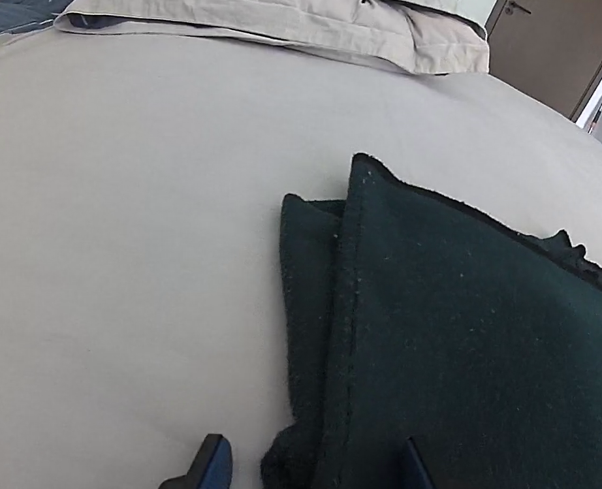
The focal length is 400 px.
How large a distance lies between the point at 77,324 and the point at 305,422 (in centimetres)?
9.5

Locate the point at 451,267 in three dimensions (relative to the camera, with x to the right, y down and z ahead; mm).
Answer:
(75, 9, 191)

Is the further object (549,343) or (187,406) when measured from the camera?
(549,343)

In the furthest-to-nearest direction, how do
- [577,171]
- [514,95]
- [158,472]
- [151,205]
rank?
[514,95], [577,171], [151,205], [158,472]

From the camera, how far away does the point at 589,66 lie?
191.0 cm

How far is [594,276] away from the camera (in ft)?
0.869

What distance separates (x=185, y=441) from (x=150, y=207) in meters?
0.127

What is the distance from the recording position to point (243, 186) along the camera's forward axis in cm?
23.3

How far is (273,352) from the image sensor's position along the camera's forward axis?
0.147m

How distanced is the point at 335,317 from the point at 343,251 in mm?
40

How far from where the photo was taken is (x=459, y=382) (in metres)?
0.140

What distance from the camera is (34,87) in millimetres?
320

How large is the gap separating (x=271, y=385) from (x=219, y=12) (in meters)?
0.580

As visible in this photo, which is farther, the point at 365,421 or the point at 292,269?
the point at 292,269

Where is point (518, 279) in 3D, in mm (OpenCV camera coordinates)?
(122, 14, 201)

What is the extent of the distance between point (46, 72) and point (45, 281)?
13.76 inches

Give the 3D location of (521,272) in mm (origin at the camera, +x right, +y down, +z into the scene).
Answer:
(128, 11, 209)

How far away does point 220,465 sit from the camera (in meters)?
0.095

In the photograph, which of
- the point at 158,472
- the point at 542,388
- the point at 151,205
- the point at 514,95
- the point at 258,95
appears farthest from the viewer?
the point at 514,95

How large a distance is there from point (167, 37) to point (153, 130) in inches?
13.60

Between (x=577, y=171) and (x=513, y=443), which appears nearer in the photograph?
(x=513, y=443)

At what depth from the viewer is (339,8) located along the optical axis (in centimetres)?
55.1

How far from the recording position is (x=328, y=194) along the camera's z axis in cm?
24.7
